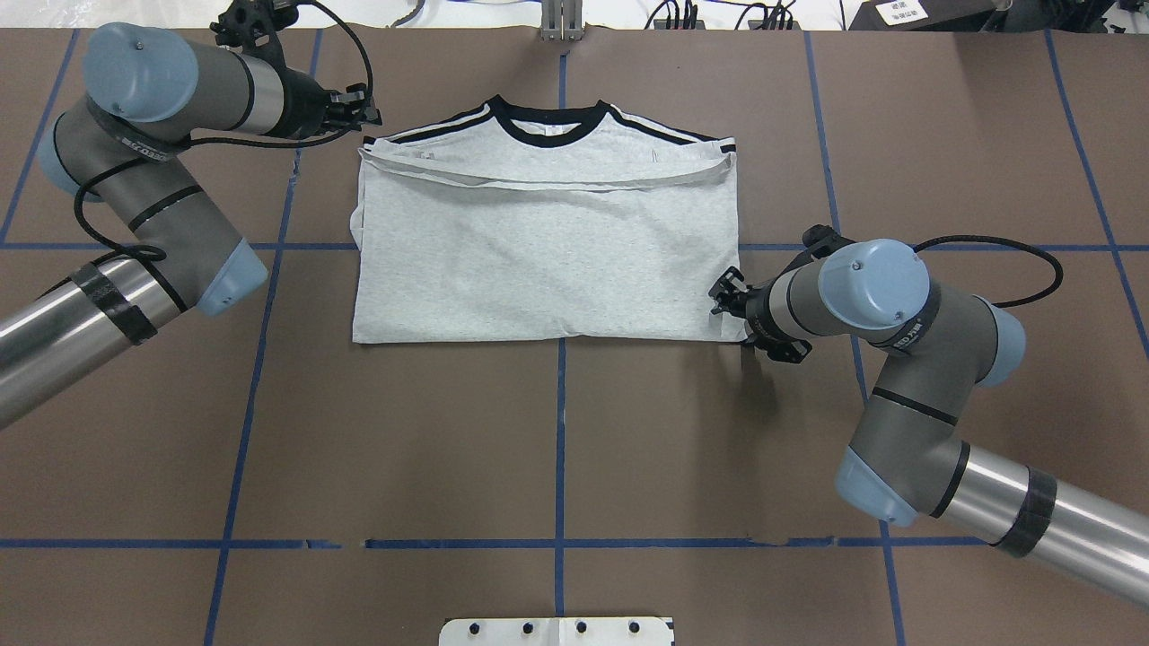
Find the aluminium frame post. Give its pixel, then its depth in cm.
(562, 20), 99.2 cm
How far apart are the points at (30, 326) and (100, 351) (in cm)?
5.1
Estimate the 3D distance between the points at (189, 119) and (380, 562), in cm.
51.3
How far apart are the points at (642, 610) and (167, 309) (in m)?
0.592
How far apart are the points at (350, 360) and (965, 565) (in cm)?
81.1
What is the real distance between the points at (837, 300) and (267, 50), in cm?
59.6
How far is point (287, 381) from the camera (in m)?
0.824
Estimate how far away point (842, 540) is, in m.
0.762
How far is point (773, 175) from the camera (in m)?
0.942
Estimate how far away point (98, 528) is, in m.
0.758
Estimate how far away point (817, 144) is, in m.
0.972
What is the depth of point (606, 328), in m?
0.836
